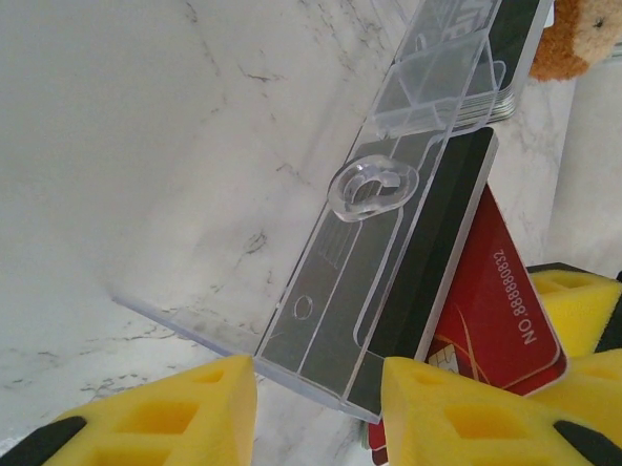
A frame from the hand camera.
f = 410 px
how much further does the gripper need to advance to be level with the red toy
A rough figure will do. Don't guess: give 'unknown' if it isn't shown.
unknown
